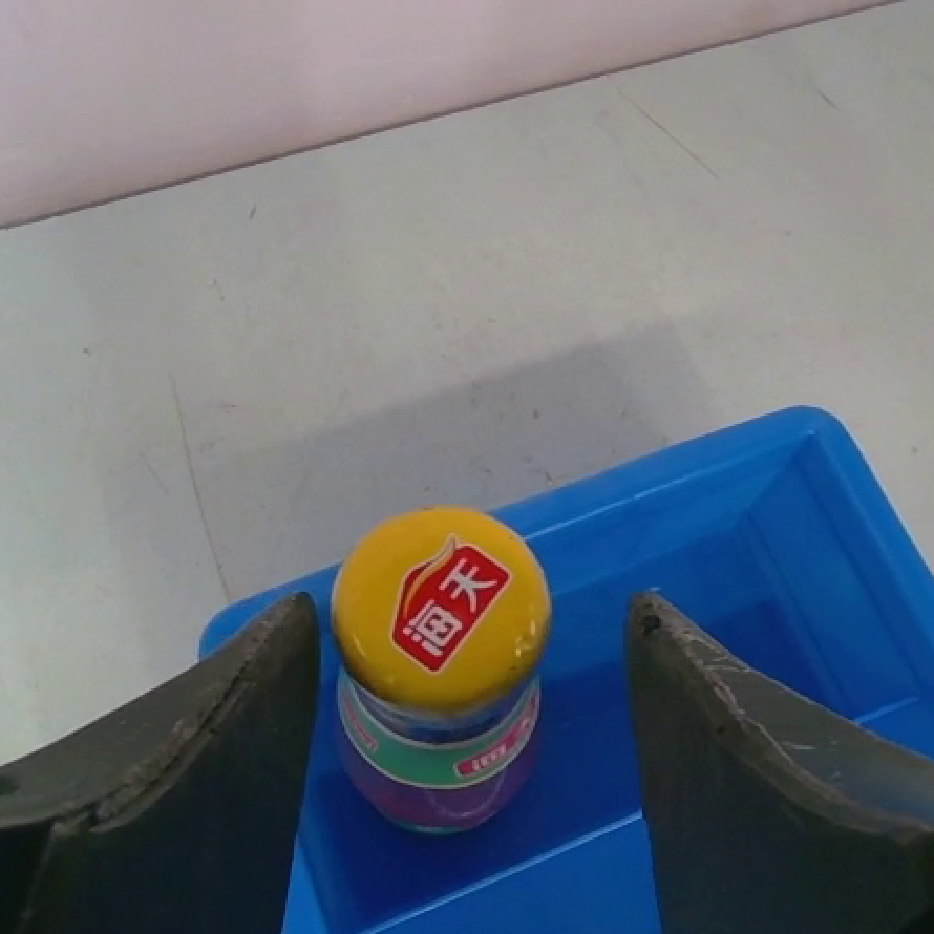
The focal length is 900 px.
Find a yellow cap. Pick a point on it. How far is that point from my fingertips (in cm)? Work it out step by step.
Where the fingertips would meet: at (471, 614), depth: about 14.9 cm
Yellow cap: at (441, 592), depth: about 13.3 cm
Forward = object depth - fingertip depth = 13.3 - 14.9 = -1.6 cm
Right of the fingertips: about -0.4 cm
Down from the fingertips: about -0.5 cm
Total distance = sqrt(forward^2 + right^2 + down^2) = sqrt((-1.6)^2 + (-0.4)^2 + (-0.5)^2) = 1.7 cm
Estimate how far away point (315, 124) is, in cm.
40.4
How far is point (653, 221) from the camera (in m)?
0.402
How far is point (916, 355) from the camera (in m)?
0.383
